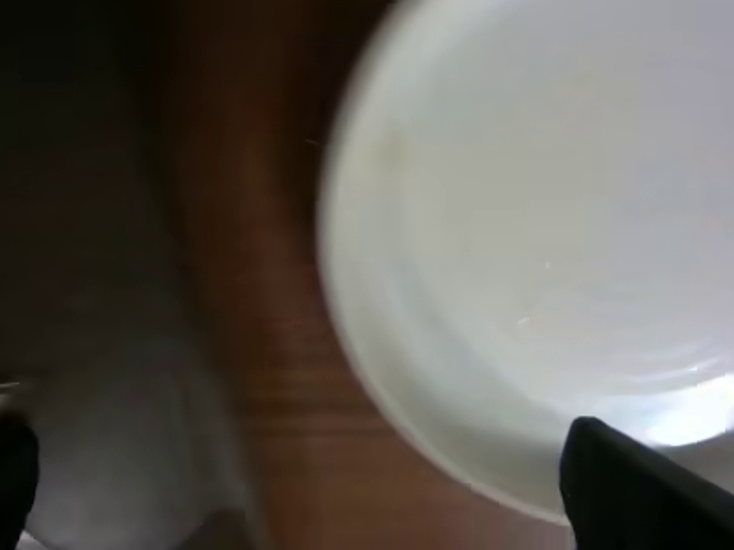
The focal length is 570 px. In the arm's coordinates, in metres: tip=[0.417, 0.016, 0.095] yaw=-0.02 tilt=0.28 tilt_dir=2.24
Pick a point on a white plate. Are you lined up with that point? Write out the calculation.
White plate: at (593, 198)
Spot straight below the gripper: (347, 287)
Error right in the picture ~ 0.072 m
Error up in the picture ~ 0.028 m
Picture right, in the arm's axes = (cos(yaw), sin(yaw)) = (cos(-0.02), sin(-0.02)) = (1.000, -0.020)
Picture up, in the arm's axes = (-sin(yaw), cos(yaw)) = (0.020, 1.000)
Move = error right * picture right + error up * picture up = 0.072 * (1.000, -0.020) + 0.028 * (0.020, 1.000) = (0.073, 0.027) m
Target = tip + move = (0.417, 0.016) + (0.073, 0.027) = (0.490, 0.043) m
Distance to move = sqrt(0.073**2 + 0.027**2) = 0.078 m
Lined up (within 0.02 m)? 0.078 >= 0.02, so no
